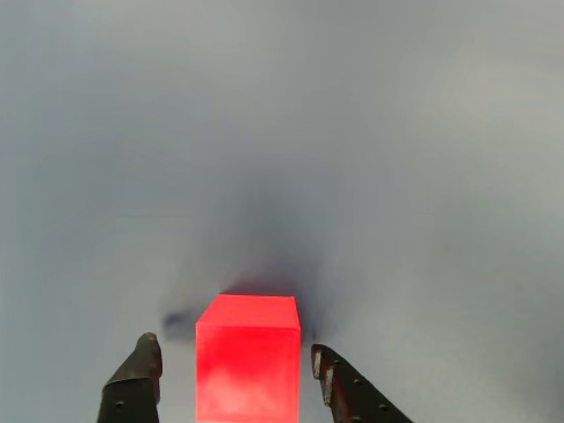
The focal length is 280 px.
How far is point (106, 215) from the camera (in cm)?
14.8
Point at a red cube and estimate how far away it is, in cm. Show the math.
Position in the image: (247, 343)
Edges: (197, 359), (299, 362)
Apparent size = √((299 − 197)² + (362 − 359)²) = 102 px
Actual size ≈ 3.8 cm
Depth = focal length × actual size / apparent size = 280 × 3.8 / 102 = 10.4 cm
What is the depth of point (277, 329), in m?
0.11
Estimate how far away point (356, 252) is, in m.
0.15
